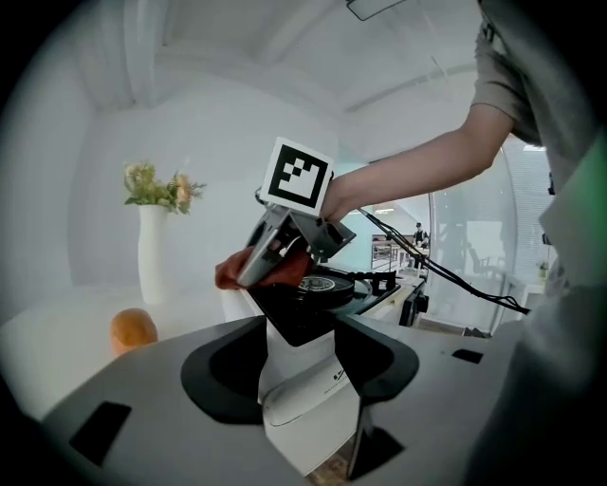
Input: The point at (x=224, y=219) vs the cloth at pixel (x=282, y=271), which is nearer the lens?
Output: cloth at pixel (x=282, y=271)
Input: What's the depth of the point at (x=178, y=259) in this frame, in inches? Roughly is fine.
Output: 29
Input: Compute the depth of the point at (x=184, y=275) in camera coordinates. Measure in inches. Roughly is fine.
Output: 30
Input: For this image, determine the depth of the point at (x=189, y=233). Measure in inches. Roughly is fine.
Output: 30
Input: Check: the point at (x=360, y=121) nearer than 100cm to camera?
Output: Nope
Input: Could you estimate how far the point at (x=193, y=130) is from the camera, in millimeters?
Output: 701
